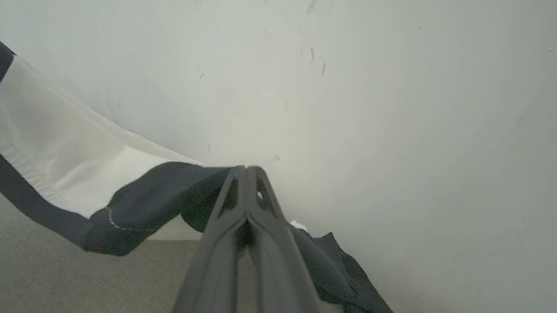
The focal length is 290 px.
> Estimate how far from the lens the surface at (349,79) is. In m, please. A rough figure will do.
0.32 metres
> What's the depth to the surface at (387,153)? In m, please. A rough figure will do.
0.34 metres
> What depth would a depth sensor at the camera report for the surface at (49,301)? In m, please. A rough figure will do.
0.23 metres
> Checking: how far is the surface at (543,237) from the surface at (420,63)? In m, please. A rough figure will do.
0.22 metres
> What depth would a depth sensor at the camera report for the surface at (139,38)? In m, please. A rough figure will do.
0.42 metres
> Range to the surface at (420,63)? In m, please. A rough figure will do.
0.28 metres
